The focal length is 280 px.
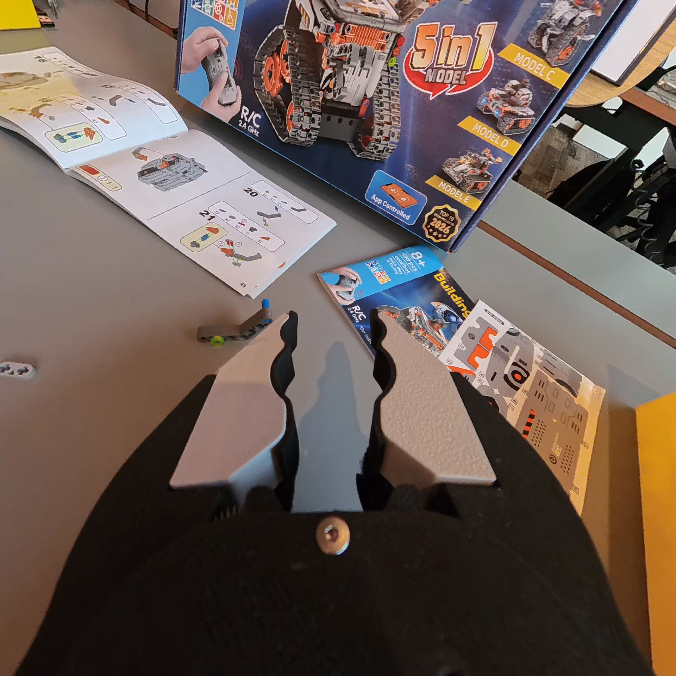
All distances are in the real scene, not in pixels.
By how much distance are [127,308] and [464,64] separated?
287 millimetres

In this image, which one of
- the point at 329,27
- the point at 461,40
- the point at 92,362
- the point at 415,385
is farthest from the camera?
the point at 329,27

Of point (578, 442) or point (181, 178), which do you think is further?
point (181, 178)

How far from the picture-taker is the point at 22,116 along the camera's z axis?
21.9cm

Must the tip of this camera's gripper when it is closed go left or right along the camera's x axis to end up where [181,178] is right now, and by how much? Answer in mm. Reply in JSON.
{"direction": "left", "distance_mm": 135}

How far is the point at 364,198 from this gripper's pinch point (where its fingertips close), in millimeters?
163

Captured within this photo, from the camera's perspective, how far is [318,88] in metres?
0.24

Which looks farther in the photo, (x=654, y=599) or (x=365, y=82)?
(x=365, y=82)

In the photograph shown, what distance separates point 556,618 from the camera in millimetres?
41

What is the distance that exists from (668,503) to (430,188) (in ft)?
0.91

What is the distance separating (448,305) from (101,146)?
1.076 feet

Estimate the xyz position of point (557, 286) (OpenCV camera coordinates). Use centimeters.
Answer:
(24.6, -5.7, 31.7)

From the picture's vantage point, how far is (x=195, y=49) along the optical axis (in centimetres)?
26.1

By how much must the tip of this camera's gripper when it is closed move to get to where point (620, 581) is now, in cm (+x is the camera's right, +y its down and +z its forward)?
(17.3, 16.0, 1.8)

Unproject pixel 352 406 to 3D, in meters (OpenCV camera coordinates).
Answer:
(0.010, 0.045, 0.187)

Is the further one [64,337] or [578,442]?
[578,442]

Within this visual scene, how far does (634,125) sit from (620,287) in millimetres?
1237

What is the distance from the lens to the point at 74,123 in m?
0.23

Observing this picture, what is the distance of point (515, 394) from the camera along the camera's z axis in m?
0.22

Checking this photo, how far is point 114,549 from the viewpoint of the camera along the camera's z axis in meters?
0.05

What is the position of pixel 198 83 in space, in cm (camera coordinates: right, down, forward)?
(-13.5, -24.4, 27.3)

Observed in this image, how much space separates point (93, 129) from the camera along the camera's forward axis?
237 millimetres

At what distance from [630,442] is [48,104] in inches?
21.73

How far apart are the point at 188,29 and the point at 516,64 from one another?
27.9 cm

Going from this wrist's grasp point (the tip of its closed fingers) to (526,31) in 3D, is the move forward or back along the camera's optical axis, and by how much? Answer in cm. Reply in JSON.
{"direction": "forward", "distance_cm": 3.3}

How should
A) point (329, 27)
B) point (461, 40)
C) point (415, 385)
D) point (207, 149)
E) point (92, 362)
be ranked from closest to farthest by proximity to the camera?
point (415, 385) → point (92, 362) → point (461, 40) → point (329, 27) → point (207, 149)

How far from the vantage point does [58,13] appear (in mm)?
351
